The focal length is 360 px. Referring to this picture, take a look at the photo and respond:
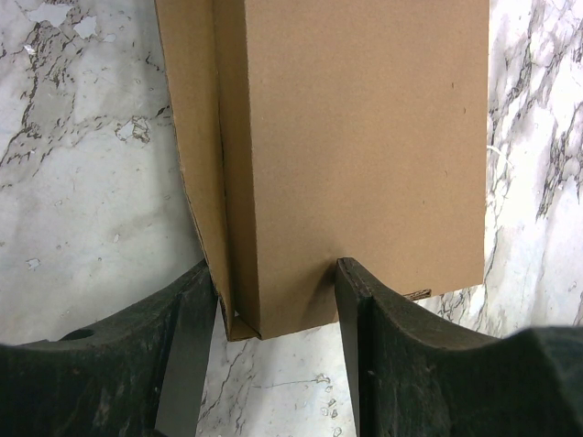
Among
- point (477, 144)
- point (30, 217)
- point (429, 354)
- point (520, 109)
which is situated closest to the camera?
point (429, 354)

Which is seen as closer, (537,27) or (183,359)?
(183,359)

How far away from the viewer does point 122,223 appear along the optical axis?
0.463ft

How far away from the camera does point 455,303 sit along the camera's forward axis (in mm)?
232

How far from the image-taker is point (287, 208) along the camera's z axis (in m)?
0.137

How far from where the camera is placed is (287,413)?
0.599 feet

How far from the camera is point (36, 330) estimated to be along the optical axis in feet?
0.431

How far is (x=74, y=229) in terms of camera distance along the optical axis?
134 millimetres

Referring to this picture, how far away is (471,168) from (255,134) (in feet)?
0.379

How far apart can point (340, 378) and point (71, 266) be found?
0.470 ft

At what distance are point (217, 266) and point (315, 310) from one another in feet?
0.143

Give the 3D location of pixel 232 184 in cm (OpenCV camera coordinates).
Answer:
(-2.3, -1.3, 14.2)

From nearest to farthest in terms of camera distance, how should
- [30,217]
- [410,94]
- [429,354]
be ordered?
[429,354], [30,217], [410,94]

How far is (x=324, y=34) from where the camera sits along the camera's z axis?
0.137m

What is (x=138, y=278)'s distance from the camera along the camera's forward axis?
0.478ft

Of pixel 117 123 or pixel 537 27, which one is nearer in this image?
pixel 117 123

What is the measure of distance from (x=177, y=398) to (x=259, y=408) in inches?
3.82

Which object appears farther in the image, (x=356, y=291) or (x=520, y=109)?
(x=520, y=109)

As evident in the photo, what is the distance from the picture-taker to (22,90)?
12.4 cm

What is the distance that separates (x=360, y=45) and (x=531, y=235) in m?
0.207

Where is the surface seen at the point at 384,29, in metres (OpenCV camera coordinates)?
(0.039, -0.078, 0.149)

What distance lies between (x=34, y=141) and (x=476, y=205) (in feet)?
0.641

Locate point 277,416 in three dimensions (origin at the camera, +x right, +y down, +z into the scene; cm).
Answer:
(-0.7, 10.0, 18.0)
